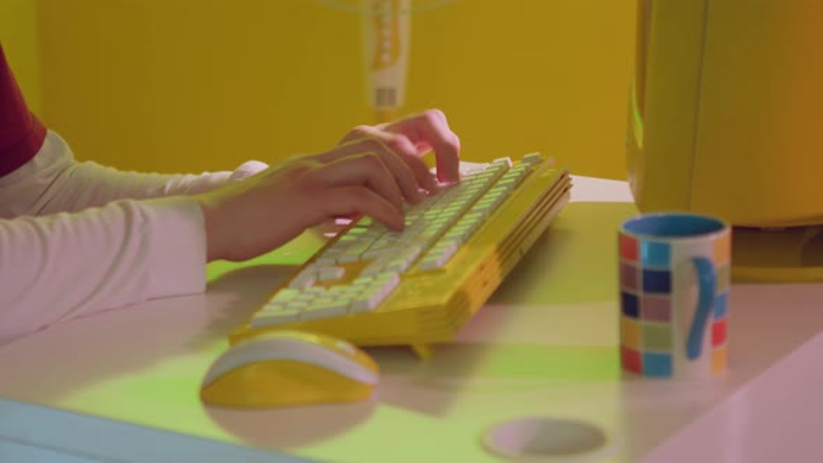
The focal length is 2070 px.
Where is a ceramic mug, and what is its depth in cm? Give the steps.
Pixel: (674, 294)
Endpoints: (674, 212), (674, 377)
Span in the image = 377 - 212 = 165 px
Actual span ~ 9.9 cm
Distance = focal length * actual span / span in the image = 2070 * 9.9 / 165 = 124.2 cm
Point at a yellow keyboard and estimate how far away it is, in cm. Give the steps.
Pixel: (420, 262)
Endpoints: (233, 340), (571, 184)
Span in the image = sqrt((571 - 233)**2 + (340 - 184)**2) = 372 px
Actual span ~ 24.7 cm
Distance = focal length * actual span / span in the image = 2070 * 24.7 / 372 = 137.4 cm
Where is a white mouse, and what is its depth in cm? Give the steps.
Pixel: (289, 371)
Endpoints: (202, 380), (377, 367)
Span in the image = sqrt((377 - 202)**2 + (380 - 367)**2) = 175 px
Actual span ~ 10.2 cm
Distance = focal length * actual span / span in the image = 2070 * 10.2 / 175 = 120.7 cm
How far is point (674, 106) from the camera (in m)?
1.486
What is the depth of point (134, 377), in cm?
127.4
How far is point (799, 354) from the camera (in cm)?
131.4
